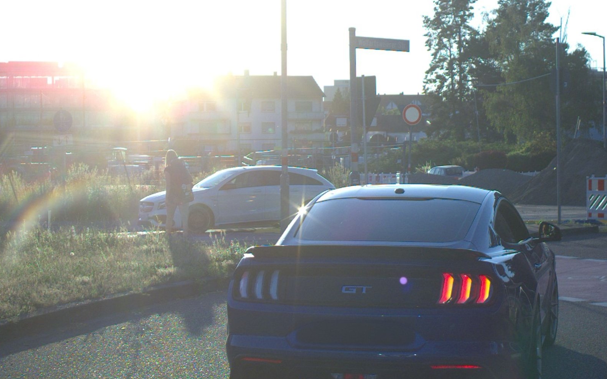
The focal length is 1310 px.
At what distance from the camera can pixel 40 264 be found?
17657 mm

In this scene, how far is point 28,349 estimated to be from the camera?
1110 cm

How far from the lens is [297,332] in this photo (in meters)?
7.05

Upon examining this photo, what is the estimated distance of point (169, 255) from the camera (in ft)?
61.8

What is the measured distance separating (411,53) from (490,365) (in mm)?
14842

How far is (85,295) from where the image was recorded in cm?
1377

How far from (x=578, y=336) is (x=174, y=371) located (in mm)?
4165

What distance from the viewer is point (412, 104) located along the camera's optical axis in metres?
37.2

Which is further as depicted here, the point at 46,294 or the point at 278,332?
the point at 46,294

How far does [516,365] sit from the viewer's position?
7.31 metres

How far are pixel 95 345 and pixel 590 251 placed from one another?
13183mm

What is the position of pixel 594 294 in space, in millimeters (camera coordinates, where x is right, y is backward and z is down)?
(3531, -15856, 1265)

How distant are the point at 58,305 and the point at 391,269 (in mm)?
6069

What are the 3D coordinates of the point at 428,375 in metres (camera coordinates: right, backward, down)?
(0.66, -6.95, 0.98)

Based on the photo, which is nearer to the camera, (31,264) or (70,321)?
(70,321)

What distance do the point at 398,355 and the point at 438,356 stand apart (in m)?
0.21

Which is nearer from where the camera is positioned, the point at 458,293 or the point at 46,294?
the point at 458,293

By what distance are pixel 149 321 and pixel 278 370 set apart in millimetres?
6162

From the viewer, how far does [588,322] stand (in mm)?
13404

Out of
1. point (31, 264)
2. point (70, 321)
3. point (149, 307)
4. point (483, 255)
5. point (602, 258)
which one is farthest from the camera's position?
point (602, 258)

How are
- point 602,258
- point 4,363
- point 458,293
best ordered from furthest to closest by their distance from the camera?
1. point 602,258
2. point 4,363
3. point 458,293

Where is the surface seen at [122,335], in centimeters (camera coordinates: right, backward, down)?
(-167, -1213, 134)

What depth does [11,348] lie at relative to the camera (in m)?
10.9
